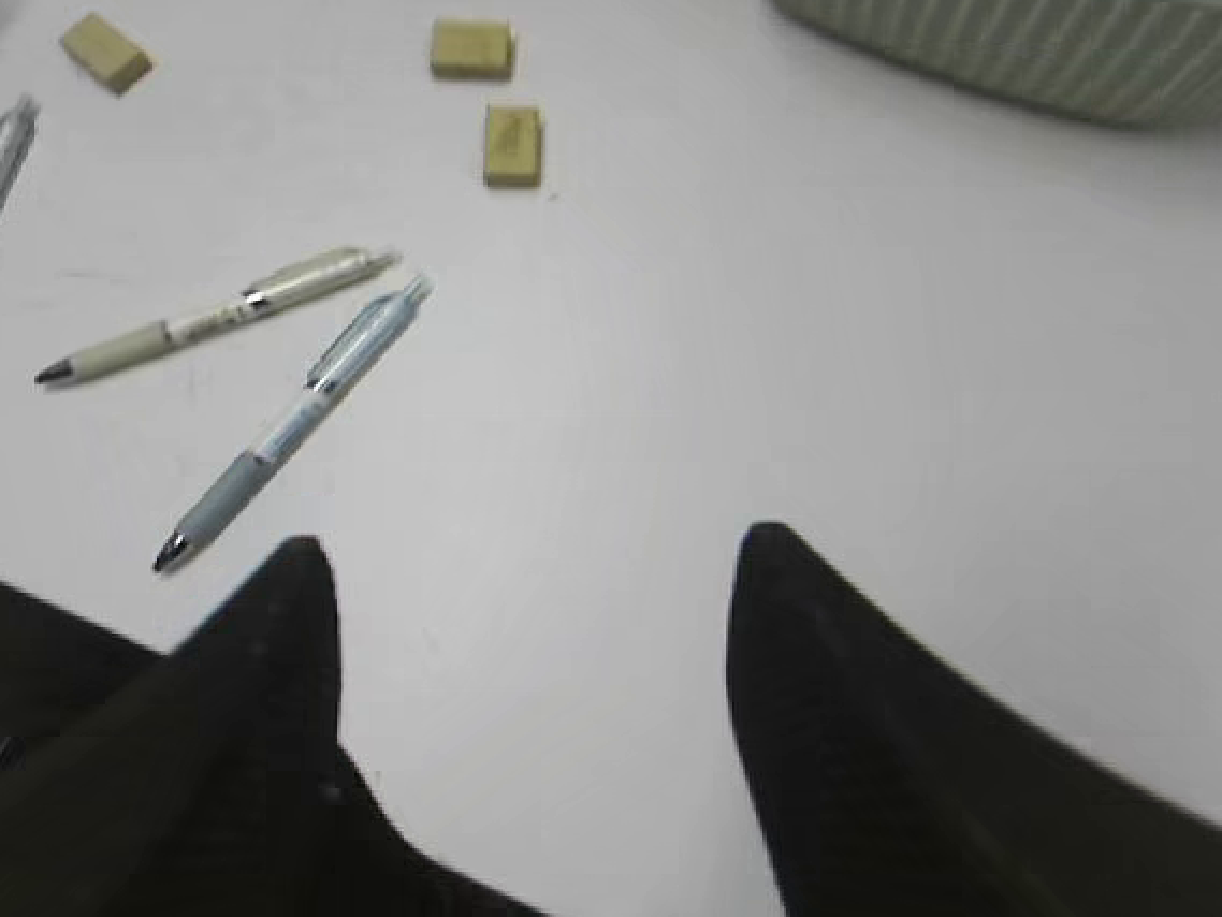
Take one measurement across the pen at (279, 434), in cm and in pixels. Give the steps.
Actual size ≈ 14.4 cm
Endpoints: (156, 571), (423, 277)
Apparent size = sqrt((423 - 156)^2 + (571 - 277)^2) = 397 px
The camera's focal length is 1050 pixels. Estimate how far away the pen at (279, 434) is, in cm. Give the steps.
Distance from the camera = focal length * actual size / apparent size = 1050 * 14.4 / 397 = 38.1 cm
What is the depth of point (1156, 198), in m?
0.399
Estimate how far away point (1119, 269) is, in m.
0.391
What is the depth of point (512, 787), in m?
0.353
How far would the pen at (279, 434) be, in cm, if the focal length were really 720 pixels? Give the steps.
Distance from the camera = focal length * actual size / apparent size = 720 * 14.4 / 397 = 26.1 cm
